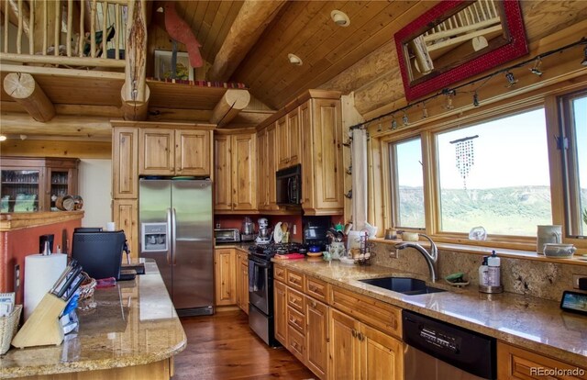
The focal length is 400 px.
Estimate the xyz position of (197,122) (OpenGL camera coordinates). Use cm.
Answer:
(-144, 101, -598)

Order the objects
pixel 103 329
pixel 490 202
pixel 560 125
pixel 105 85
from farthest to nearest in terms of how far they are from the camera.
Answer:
pixel 105 85 > pixel 490 202 > pixel 560 125 > pixel 103 329

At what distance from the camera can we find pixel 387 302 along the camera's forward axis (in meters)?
2.13

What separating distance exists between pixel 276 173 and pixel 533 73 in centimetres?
305

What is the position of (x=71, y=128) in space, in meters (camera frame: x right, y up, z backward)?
(-3.02, 0.83, -5.44)

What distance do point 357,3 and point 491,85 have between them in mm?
1272

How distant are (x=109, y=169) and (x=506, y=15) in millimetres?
6111

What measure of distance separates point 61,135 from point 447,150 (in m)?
5.11

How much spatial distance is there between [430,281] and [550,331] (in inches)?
43.2

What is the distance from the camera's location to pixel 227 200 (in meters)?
5.65

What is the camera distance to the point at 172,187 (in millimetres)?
5168

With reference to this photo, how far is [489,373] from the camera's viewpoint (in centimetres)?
152

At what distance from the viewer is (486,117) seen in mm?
2643

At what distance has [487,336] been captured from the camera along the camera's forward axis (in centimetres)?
154

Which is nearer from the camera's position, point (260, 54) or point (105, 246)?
point (105, 246)

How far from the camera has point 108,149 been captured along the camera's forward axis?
648 cm

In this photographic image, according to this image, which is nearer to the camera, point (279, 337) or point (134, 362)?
point (134, 362)

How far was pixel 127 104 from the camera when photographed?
4.50 m

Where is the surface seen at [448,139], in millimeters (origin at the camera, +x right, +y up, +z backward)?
(1168, 375, -3000)

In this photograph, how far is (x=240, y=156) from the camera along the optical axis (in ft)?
18.6

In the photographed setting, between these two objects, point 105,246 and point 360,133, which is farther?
point 360,133

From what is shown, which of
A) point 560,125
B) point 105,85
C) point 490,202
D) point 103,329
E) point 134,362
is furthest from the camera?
point 105,85

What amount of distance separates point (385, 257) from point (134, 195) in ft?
11.3
